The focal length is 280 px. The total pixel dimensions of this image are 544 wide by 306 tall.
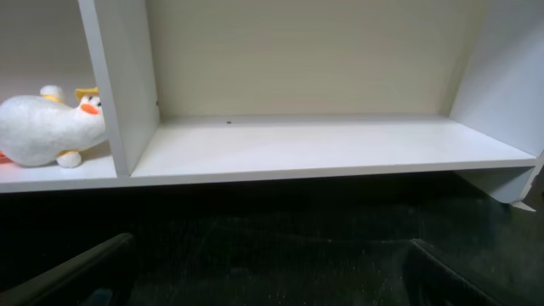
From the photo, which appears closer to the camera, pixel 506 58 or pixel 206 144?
pixel 206 144

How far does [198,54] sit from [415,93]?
15.72 inches

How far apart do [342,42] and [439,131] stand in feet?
0.720

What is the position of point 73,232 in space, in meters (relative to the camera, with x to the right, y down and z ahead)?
(-0.244, 0.095, 0.342)

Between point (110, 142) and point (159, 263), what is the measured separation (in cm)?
14.0

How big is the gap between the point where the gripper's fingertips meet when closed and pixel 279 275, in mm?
220

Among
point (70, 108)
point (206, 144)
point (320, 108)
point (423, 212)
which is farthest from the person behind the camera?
point (320, 108)

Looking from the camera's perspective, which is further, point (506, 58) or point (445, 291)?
point (506, 58)

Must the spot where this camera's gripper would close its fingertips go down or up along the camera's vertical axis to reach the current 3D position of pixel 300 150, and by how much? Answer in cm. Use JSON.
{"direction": "up", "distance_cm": 3.8}

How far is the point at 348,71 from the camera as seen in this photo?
0.486m

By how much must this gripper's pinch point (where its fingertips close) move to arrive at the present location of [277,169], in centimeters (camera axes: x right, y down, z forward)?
(0.8, -1.5, 22.0)

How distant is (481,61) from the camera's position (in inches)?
18.43

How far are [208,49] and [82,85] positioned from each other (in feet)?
0.664

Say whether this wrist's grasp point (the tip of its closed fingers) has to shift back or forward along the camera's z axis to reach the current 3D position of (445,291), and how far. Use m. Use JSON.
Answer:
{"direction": "back", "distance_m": 0.024}

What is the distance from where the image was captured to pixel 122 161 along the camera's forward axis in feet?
0.943

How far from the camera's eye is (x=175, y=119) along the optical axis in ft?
1.527

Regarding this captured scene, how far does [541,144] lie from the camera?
0.383 metres

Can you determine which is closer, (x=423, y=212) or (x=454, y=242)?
(x=454, y=242)

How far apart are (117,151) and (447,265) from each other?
0.290 meters

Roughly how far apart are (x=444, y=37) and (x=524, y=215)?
0.310 meters

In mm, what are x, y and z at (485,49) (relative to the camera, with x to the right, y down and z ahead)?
(357, -176, 459)

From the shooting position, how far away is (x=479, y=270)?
31.1 cm

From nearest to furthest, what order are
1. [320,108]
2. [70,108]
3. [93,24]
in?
[93,24] < [70,108] < [320,108]

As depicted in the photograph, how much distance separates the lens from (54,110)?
0.947ft

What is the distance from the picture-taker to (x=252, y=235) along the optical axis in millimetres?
348

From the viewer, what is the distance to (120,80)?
279 mm

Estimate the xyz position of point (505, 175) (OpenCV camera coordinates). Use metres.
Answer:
(0.359, 0.030, 0.422)
